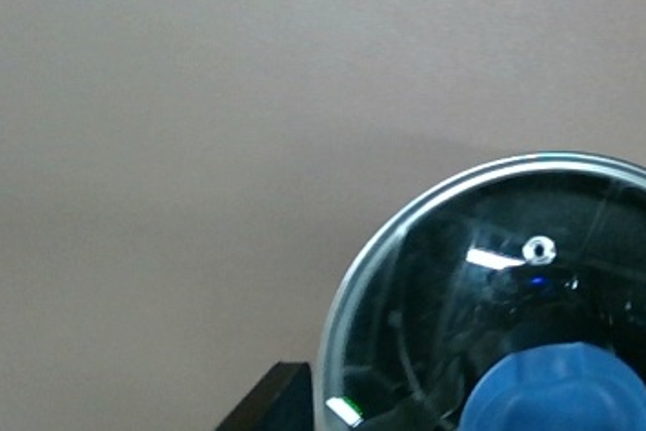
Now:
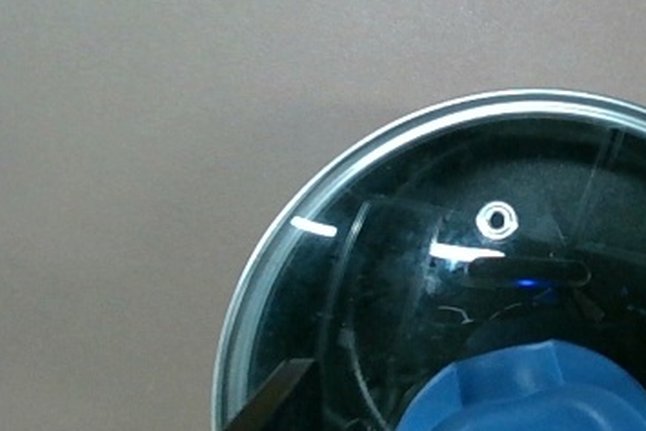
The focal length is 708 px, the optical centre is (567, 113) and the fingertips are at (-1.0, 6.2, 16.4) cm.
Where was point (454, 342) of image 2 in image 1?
[500, 334]
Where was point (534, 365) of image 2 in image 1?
[566, 358]
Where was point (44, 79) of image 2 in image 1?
[164, 95]
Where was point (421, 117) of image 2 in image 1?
[482, 169]
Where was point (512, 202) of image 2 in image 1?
[550, 236]
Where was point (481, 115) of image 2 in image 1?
[527, 169]
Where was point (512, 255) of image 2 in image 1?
[546, 272]
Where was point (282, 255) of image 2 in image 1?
[378, 260]
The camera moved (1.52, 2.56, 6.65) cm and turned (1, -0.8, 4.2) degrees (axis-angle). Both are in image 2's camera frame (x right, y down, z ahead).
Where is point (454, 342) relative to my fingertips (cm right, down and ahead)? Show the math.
Match in image 1: (500, 334)
Lens distortion: small
With the camera's turn undone = (500, 334) rotated by (-1, 0.8, -4.2) degrees = (526, 351)
Disparity in x = 526 - 454 = 72 px
Pixels from centre = 526 - 567 = -41 px
Depth = (focal length * move right - pixels from centre * move ahead) / disparity = (708 * 1.52 - (-41) * 6.65) / 72 = (1076.16 - (-272.65)) / 72 = 1348.81 / 72 = 18.7 cm
Right of the camera = (x - centre x) * depth / focal length = (454 - 567) * 18.7 / 708 = -3.0 cm
Down from the camera = (y - centre y) * depth / focal length = (342 - 113) * 18.7 / 708 = 6.0 cm
Offset = (right, down, depth) - fingertips = (-3.0, 6.0, 18.7) - (-1.0, 6.2, 16.4) = (-2.0, -0.2, 2.3) cm
Between the fingers? no
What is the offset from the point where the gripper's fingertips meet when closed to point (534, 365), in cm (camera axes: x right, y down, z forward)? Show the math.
Match in image 1: (566, 358)
Lens distortion: small
With the camera's turn undone = (566, 358) rotated by (-1, 0.8, -4.2) degrees = (594, 371)
Disparity in x = 594 - 534 = 60 px
Pixels from centre = 594 - 567 = 27 px
Depth = (focal length * move right - pixels from centre * move ahead) / disparity = (708 * 1.52 - 27 * 6.65) / 60 = (1076.16 - 179.55) / 60 = 896.61 / 60 = 14.9 cm
Right of the camera = (x - centre x) * depth / focal length = (534 - 567) * 14.9 / 708 = -0.7 cm
Down from the camera = (y - centre y) * depth / focal length = (365 - 113) * 14.9 / 708 = 5.3 cm
Offset = (right, down, depth) - fingertips = (-0.7, 5.3, 14.9) - (-1.0, 6.2, 16.4) = (0.3, -0.9, -1.5) cm
Between the fingers? yes
